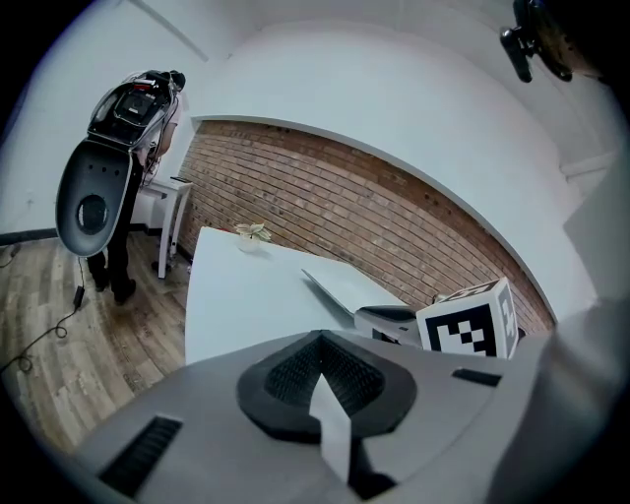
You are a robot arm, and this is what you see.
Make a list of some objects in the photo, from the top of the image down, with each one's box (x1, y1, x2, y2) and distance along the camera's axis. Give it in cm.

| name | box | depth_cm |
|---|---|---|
| potted plant | [235, 223, 272, 252] | 36.3 |
| white side table | [185, 227, 406, 364] | 21.7 |

